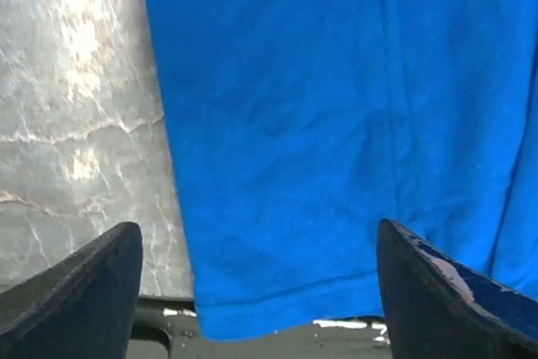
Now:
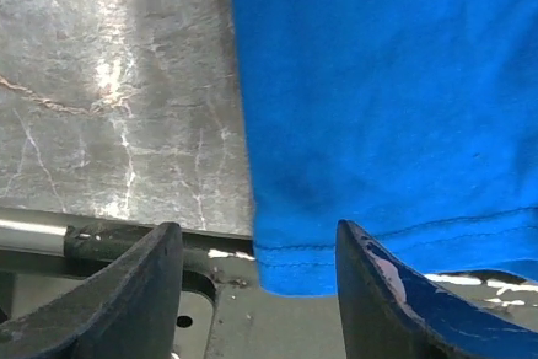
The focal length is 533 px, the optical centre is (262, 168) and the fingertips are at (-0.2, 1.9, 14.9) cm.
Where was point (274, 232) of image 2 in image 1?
[208, 294]
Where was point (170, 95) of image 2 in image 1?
[132, 203]
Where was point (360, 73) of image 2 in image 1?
[256, 182]
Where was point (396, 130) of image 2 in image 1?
[284, 220]
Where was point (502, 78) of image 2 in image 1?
[351, 181]
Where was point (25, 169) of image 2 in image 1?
[30, 257]
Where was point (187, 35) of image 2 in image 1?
[141, 165]
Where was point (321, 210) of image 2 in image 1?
[240, 276]
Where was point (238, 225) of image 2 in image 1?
[183, 290]
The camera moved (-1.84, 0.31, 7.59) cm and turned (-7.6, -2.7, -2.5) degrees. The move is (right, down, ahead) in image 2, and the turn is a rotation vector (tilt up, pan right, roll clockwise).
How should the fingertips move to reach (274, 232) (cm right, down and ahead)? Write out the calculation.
In image 1: (208, 294)
Lens distortion: small
Corrected for the turn = (208, 294) rotated by (7.6, 2.7, 2.5) degrees = (230, 219)
Shift in x = 230 − 274 = -44 px
Pixels from centre = 230 − 262 = -32 px
Depth = (focal length × move right − pixels from centre × move ahead) / shift = (533 × (-1.84) − (-32) × 7.59) / (-44) = (-980.72 − (-242.88)) / (-44) = -737.84 / (-44) = 16.8 cm
Right of the camera = (x − centre x) × depth / focal length = (274 − 262) × 16.8 / 533 = 0.4 cm
Down from the camera = (y − centre y) × depth / focal length = (232 − 168) × 16.8 / 533 = 2.0 cm
Offset = (right, down, depth) − fingertips = (0.4, 2.0, 16.8) − (-0.2, 1.9, 14.9) = (0.6, 0.1, 1.9) cm
If I closed now, would that point be between the fingertips? maybe
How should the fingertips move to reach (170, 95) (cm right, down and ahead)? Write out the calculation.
In image 1: (132, 203)
Lens distortion: small
Corrected for the turn = (132, 203) rotated by (7.6, 2.7, 2.5) degrees = (158, 127)
Shift in y = 127 − 95 = 32 px
Pixels from centre = 127 − 168 = -41 px
Depth = (focal length × move down − pixels from centre × move ahead) / shift = (533 × 0.31 − (-41) × 7.59) / 32 = (165.23 − (-311.19)) / 32 = 476.42 / 32 = 14.9 cm
Right of the camera = (x − centre x) × depth / focal length = (170 − 262) × 14.9 / 533 = -2.6 cm
Down from the camera = (y − centre y) × depth / focal length = (95 − 168) × 14.9 / 533 = -2.0 cm
Offset = (right, down, depth) − fingertips = (-2.6, -2.0, 14.9) − (-0.2, 1.9, 14.9) = (-2.4, -3.9, 0.0) cm
If I closed now, would that point be between the fingertips? no
